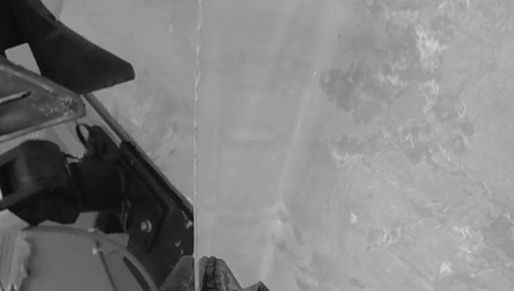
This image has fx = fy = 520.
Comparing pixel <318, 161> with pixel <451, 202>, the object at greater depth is pixel <318, 161>.
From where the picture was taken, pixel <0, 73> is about 30.1 centimetres away.
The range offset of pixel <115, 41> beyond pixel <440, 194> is 30.6 centimetres.
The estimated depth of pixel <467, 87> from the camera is 33.2 centimetres.
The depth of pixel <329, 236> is 40.7 centimetres.
